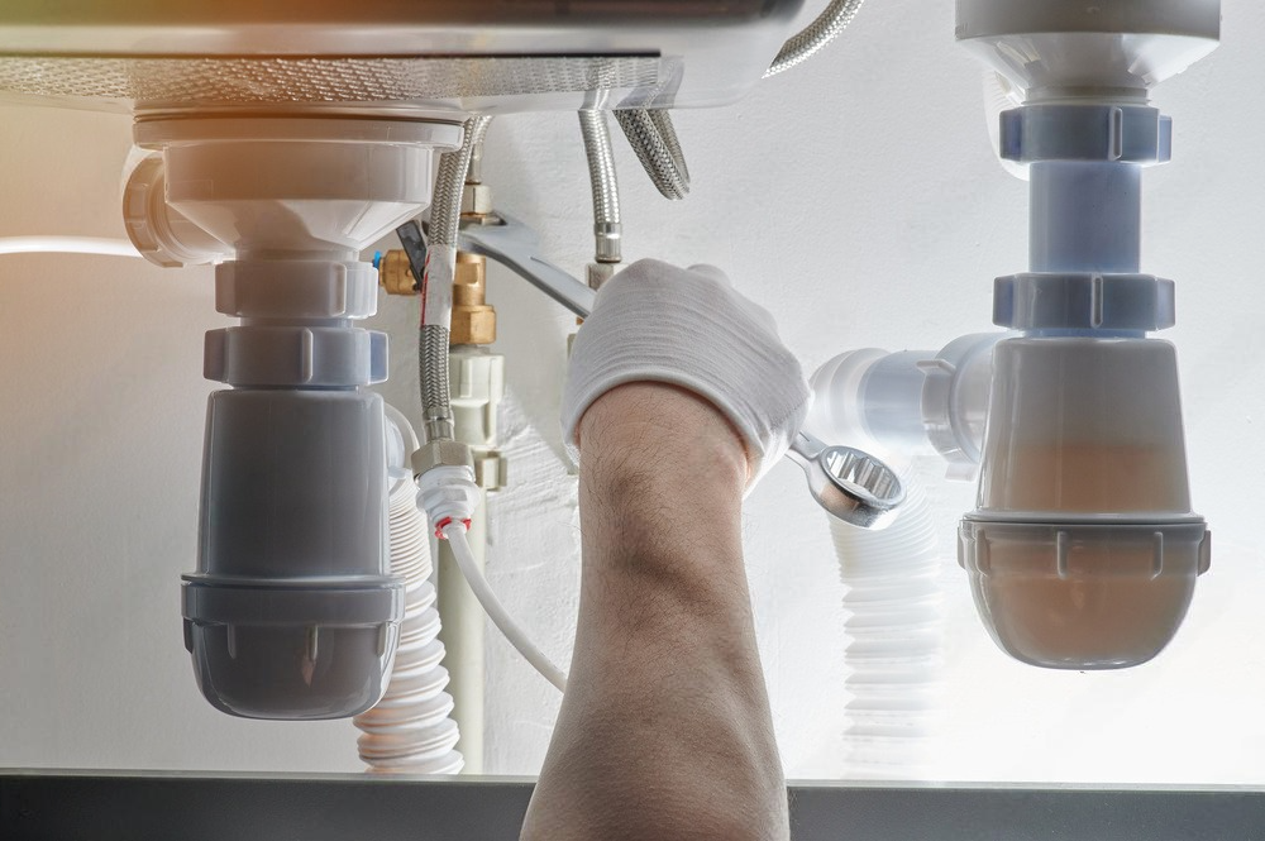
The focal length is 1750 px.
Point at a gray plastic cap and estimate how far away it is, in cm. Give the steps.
Pixel: (1084, 587)
Edge pixels: (970, 587), (1193, 584)
Span in pixels = √((1193 - 970)² + (587 - 584)²) = 223 px
True span ≈ 8.5 cm
Depth = focal length · true span / span in pixels = 1750 · 8.5 / 223 = 66.7 cm
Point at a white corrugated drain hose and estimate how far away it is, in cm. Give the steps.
Pixel: (893, 643)
Edge pixels: (891, 777), (906, 476)
Span in pixels = √((906 - 891)² + (777 - 476)²) = 301 px
True span ≈ 15.3 cm
Depth = focal length · true span / span in pixels = 1750 · 15.3 / 301 = 89.0 cm
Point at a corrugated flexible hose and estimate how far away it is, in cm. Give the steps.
Pixel: (416, 663)
Edge pixels: (409, 481), (411, 772)
Span in pixels = √((411 - 409)² + (772 - 481)²) = 291 px
True span ≈ 14.7 cm
Depth = focal length · true span / span in pixels = 1750 · 14.7 / 291 = 88.4 cm
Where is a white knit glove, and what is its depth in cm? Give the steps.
Pixel: (688, 354)
Edge pixels: (590, 316), (810, 397)
Span in pixels = √((810 - 590)² + (397 - 316)²) = 234 px
True span ≈ 10.4 cm
Depth = focal length · true span / span in pixels = 1750 · 10.4 / 234 = 77.8 cm
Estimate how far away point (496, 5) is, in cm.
52.0
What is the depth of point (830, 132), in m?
0.99
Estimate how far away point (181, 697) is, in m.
0.99
